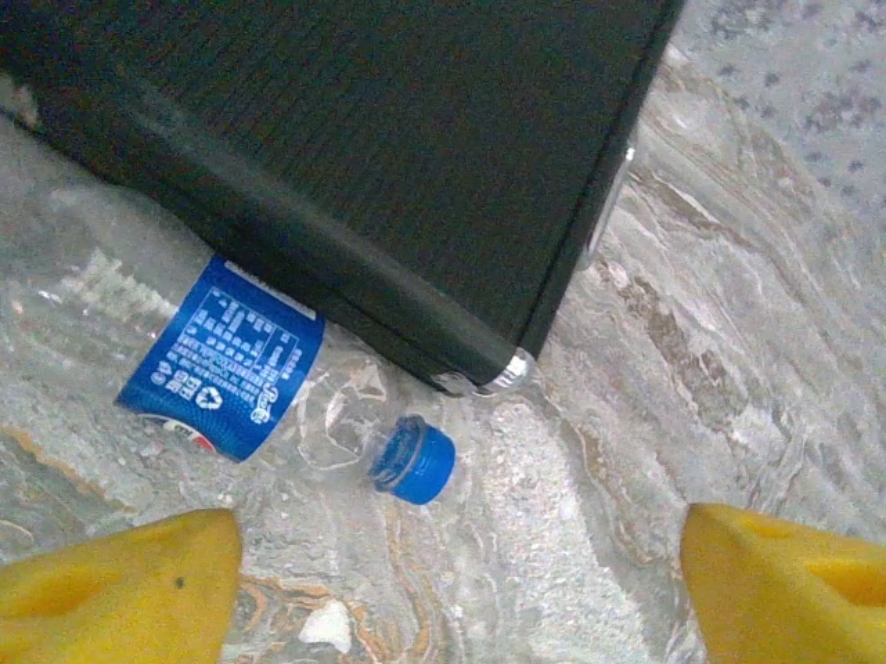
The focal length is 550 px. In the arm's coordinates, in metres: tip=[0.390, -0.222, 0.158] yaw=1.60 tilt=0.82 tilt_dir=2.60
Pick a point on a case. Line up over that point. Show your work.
Case: pixel (346, 139)
Going straight down, the gripper lands at: (279, 489)
Offset right in the picture ≈ -0.001 m
Offset up in the picture ≈ 0.115 m
Picture right, in the arm's axes = (cos(yaw), sin(yaw)) = (cos(1.60), sin(1.60)) = (-0.029, 1.000)
Picture up, in the arm's axes = (-sin(yaw), cos(yaw)) = (-1.000, -0.029)
Move = offset right × picture right + offset up × picture up = -0.001 × (-0.029, 1.000) + 0.115 × (-1.000, -0.029) = (-0.115, -0.004) m
Target = tip + move = (0.390, -0.222) + (-0.115, -0.004) = (0.275, -0.226) m
Length of the move = √((-0.115)² + (-0.004)²) = 0.115 m
Lined up to begin with (within 0.02 m)? 0.115 ≥ 0.02, so no
